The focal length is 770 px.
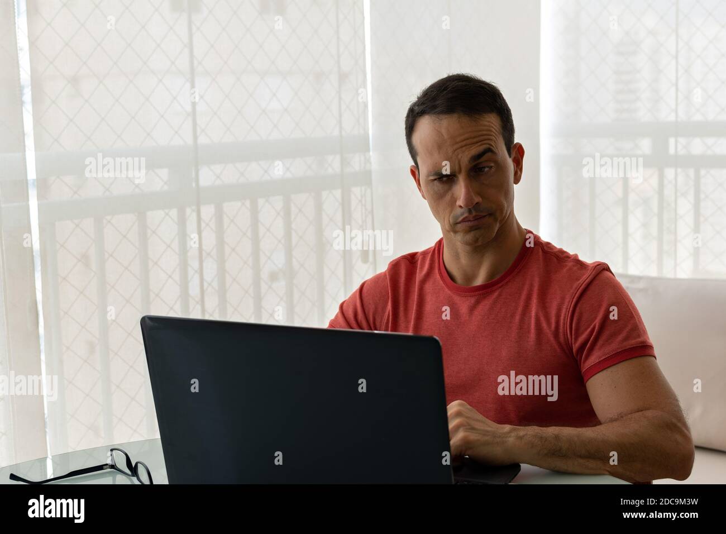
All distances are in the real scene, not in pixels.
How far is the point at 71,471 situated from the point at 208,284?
1351 millimetres

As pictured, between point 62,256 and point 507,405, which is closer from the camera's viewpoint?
point 507,405

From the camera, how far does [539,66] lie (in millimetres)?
3264

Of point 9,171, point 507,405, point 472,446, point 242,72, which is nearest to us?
point 472,446

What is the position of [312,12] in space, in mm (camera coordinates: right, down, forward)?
(-183, -922, 2785)

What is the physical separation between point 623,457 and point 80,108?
1.86 m

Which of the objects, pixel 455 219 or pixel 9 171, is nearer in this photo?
pixel 455 219

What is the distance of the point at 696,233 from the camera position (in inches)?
124

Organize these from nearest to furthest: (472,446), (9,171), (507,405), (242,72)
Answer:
(472,446) < (507,405) < (9,171) < (242,72)

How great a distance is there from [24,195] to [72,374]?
0.56 m

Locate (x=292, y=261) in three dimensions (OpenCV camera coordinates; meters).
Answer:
(-0.26, -0.02, 2.84)

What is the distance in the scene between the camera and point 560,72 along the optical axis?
3.28m

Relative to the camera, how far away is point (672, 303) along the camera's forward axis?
75.5 inches

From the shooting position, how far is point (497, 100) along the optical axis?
147 cm

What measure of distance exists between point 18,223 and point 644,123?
2.39m

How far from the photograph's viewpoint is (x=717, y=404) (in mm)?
1872

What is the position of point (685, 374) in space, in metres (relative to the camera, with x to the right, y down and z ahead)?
(0.79, 0.26, 1.88)

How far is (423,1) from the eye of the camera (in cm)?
303

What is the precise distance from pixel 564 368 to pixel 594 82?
7.26 ft

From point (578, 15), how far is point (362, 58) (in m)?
0.98

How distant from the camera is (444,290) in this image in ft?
4.86

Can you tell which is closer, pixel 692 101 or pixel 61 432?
pixel 61 432
